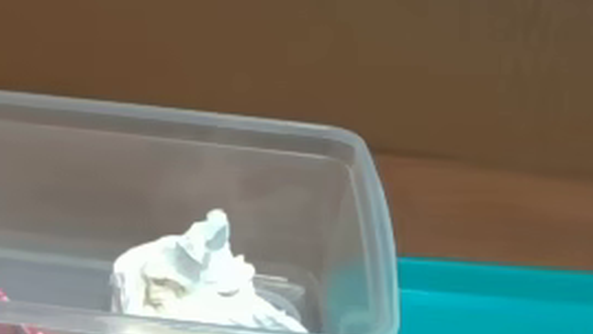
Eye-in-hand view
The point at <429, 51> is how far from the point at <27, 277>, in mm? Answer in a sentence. The vector from the point at <27, 277> to the point at <429, 51> has a length of 365 millimetres.
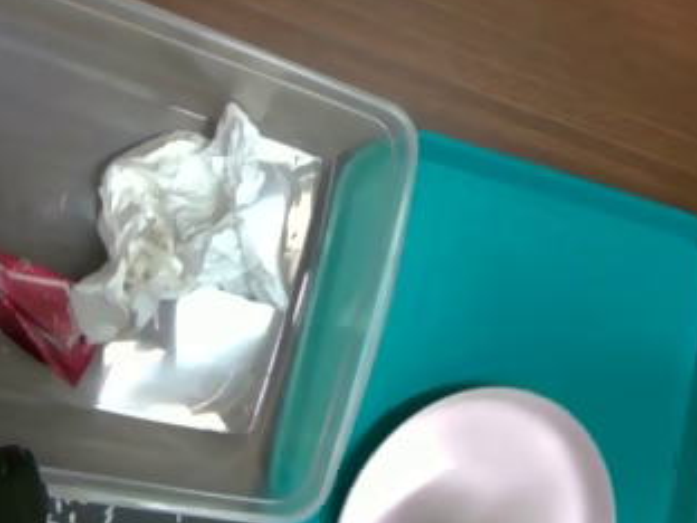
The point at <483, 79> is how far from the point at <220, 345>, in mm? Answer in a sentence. The vector from the point at <220, 345> to the point at <483, 79> has a length of 227 millimetres.
